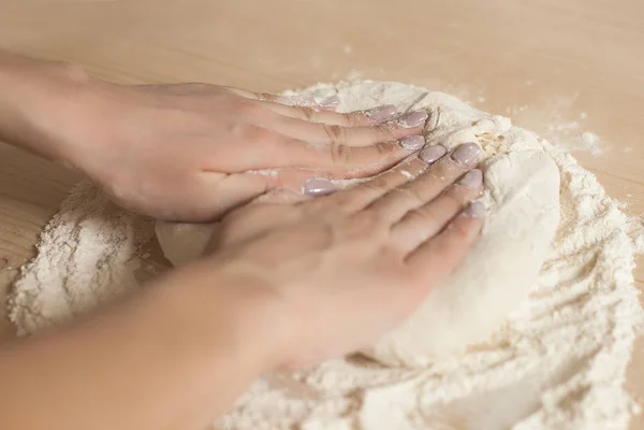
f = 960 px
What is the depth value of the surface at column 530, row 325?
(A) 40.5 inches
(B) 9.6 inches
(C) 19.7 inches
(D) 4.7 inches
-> C
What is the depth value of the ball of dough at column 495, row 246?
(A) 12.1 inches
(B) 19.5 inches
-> B
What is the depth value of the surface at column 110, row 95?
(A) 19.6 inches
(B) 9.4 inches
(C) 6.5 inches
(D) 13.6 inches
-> A
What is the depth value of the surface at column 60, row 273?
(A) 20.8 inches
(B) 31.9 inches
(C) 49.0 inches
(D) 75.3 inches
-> A
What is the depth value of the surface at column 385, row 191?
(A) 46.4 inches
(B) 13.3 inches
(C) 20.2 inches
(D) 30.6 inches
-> C
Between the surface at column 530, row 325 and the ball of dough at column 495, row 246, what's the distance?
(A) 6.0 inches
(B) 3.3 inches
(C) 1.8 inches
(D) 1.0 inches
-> C
